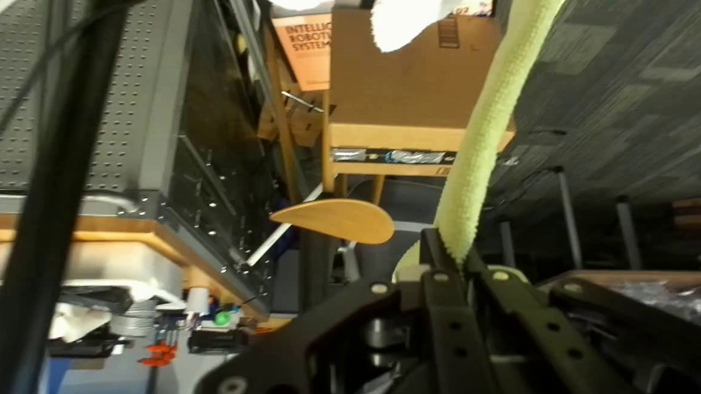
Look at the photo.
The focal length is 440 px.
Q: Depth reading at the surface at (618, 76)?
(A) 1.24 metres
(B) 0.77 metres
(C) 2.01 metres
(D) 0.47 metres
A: (C)
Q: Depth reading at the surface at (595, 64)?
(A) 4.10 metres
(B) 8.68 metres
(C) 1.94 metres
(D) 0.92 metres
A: (C)
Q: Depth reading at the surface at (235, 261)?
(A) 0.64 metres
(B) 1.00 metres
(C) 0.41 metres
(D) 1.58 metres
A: (D)
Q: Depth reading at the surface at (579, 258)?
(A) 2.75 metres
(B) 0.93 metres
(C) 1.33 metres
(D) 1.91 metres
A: (A)
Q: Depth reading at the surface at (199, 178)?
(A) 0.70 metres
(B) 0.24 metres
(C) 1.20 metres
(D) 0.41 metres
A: (C)
